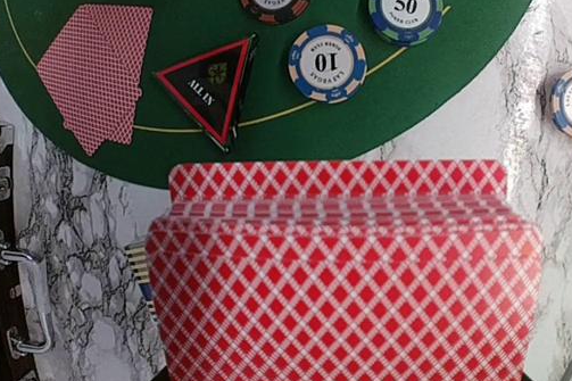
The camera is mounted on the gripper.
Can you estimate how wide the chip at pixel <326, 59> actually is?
0.040 m
